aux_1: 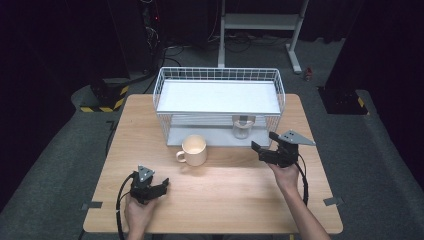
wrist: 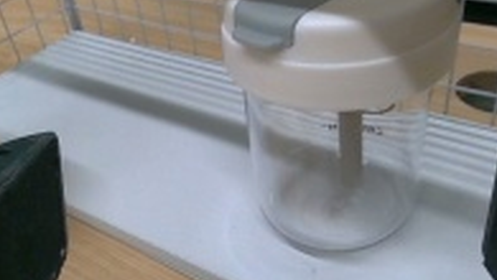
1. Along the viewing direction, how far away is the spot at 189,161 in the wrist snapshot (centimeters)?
30.4
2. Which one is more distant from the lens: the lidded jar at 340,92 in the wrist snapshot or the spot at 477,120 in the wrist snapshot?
spot at 477,120 in the wrist snapshot
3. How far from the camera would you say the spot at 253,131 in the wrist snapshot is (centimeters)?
21.7
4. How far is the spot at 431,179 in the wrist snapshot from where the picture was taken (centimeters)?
27.2
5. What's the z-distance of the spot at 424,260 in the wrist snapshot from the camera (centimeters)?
23.4
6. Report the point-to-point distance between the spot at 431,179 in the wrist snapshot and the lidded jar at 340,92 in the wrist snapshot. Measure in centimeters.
12.0
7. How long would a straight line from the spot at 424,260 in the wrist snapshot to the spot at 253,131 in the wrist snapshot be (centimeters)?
9.2
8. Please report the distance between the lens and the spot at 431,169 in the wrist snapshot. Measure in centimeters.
27.8
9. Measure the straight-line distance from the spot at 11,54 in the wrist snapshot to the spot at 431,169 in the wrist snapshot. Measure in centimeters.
36.3
